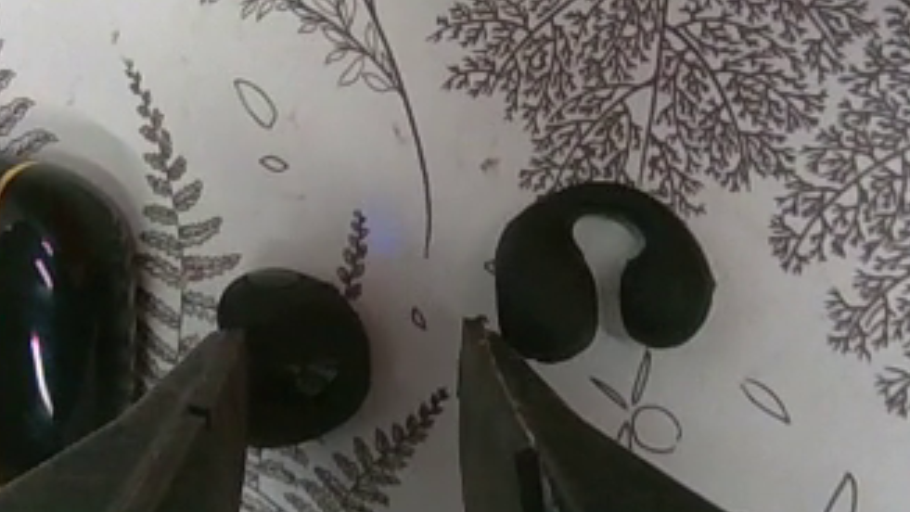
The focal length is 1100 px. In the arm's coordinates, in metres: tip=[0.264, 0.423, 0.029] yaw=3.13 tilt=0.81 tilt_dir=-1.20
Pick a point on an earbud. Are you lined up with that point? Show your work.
Earbud: pixel (544, 279)
Going straight down, the gripper lands at: (375, 340)
Error right in the picture: about 0.024 m
Error up in the picture: about 0.011 m
Picture right, in the arm's axes = (cos(yaw), sin(yaw)) = (cos(3.13), sin(3.13)) = (-1.000, 0.012)
Picture up, in the arm's axes = (-sin(yaw), cos(yaw)) = (-0.012, -1.000)
Move = error right * picture right + error up * picture up = 0.024 * (-1.000, 0.012) + 0.011 * (-0.012, -1.000) = (-0.024, -0.011) m
Target = tip + move = (0.264, 0.423) + (-0.024, -0.011) = (0.240, 0.412) m
Length of the move = sqrt((-0.024)^2 + (-0.011)^2) = 0.026 m
Lined up (within 0.02 m)? 0.026 >= 0.02, so no
